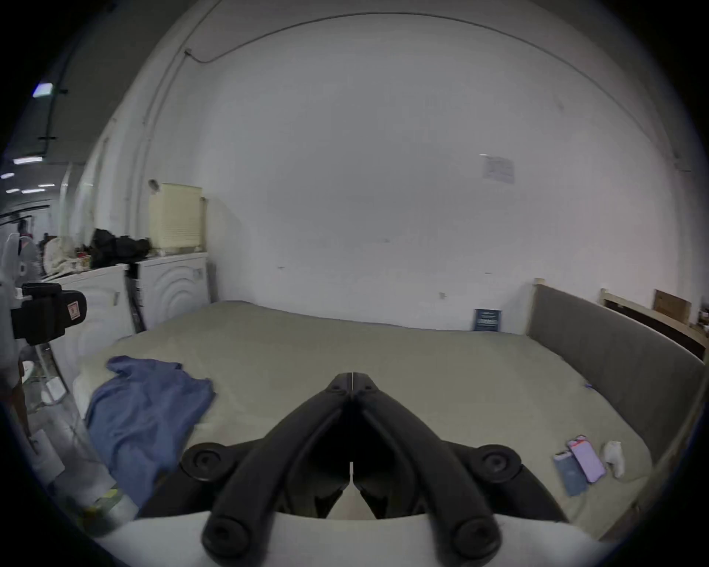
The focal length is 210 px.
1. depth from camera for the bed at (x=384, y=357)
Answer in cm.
78.7 cm
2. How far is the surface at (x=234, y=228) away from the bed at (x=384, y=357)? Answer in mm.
1338 mm
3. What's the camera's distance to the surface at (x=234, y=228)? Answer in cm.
134.7 cm
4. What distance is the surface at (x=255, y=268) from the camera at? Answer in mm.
1355 mm
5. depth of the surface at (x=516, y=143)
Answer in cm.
83.2 cm
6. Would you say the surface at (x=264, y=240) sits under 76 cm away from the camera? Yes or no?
No
